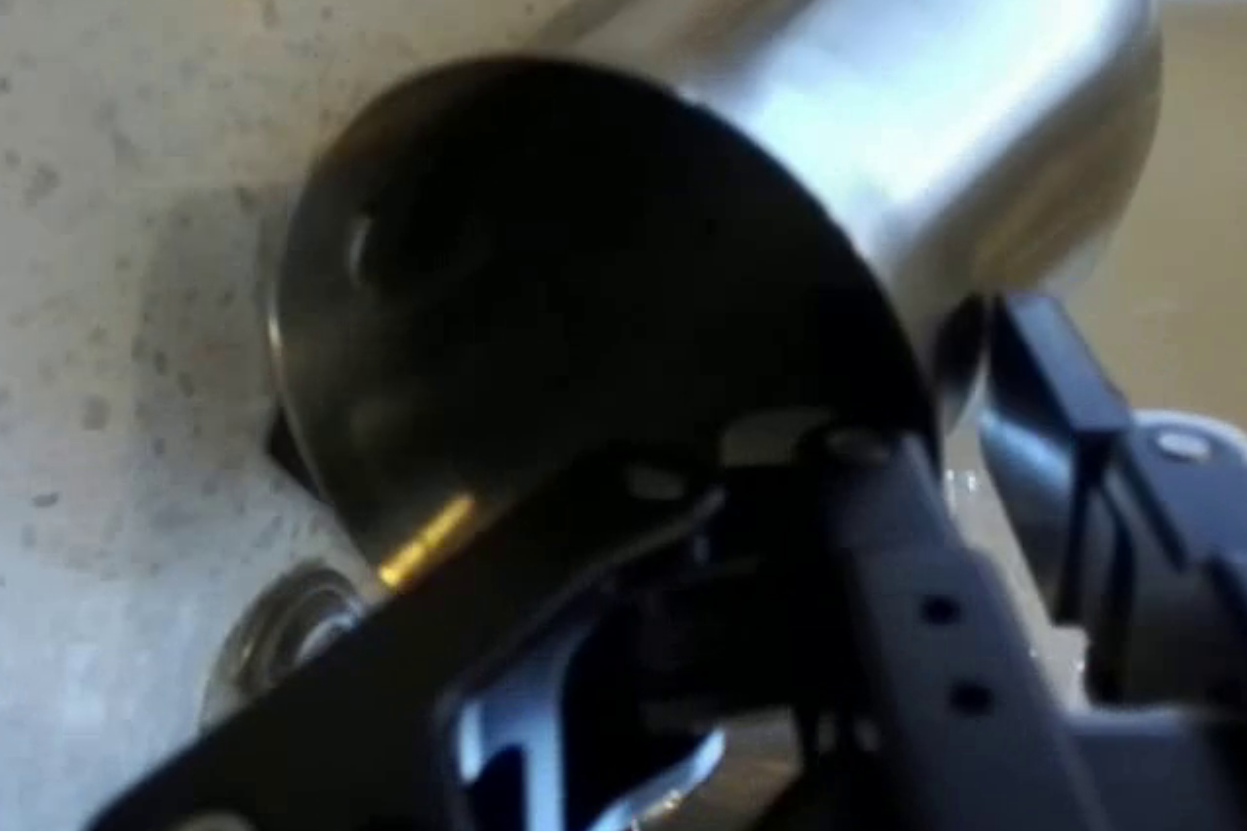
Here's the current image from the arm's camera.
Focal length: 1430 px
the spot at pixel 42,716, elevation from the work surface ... 0.0 centimetres
